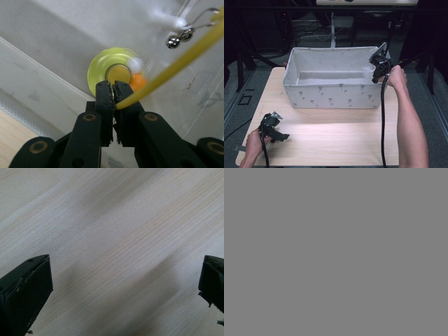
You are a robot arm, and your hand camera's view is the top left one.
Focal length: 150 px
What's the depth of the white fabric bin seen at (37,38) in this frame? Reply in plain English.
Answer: I'd estimate 25.9 cm.
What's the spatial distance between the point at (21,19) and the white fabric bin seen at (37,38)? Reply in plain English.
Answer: It's about 4.5 cm.
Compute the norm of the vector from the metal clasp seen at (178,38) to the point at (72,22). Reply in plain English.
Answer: My estimate is 18.6 cm.
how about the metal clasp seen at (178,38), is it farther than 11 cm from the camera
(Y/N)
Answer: Y
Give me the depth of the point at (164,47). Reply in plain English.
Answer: Somewhere near 27.1 cm.
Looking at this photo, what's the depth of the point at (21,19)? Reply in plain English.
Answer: Estimated at 25.5 cm.
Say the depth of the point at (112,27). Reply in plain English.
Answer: About 26.5 cm.
